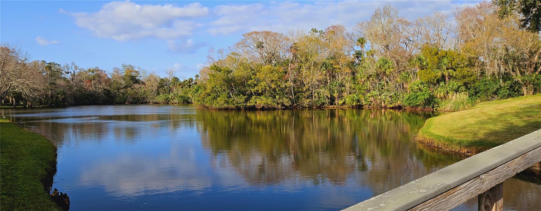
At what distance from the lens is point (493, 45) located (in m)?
30.9

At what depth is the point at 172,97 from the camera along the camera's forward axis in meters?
75.5

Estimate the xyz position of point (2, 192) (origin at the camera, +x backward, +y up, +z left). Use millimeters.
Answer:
(-6945, -1752, 5404)

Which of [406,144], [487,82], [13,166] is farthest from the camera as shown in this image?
[487,82]

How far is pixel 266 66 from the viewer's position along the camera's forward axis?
4466cm

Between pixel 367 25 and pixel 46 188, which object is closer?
pixel 46 188

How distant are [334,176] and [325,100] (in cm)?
3493

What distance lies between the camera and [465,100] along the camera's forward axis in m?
29.1

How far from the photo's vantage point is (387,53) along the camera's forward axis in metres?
45.1

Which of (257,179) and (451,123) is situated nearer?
(257,179)

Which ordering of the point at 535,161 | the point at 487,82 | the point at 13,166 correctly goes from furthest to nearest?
the point at 487,82
the point at 13,166
the point at 535,161

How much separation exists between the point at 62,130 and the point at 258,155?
1606 centimetres

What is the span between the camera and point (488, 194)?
2201 mm

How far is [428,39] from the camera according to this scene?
45.2 m

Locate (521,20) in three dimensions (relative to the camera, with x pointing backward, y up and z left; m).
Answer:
(-19.23, 4.76, -14.04)

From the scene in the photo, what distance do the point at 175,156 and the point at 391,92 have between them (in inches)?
1247

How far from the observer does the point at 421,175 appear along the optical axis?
1033 cm

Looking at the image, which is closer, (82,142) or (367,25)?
(82,142)

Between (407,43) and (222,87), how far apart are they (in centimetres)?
2541

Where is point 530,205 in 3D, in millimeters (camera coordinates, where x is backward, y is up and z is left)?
(-7734, -2232, -5843)

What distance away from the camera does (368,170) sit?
442 inches

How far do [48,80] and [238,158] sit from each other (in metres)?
55.6

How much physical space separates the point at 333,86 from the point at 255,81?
10.2 m
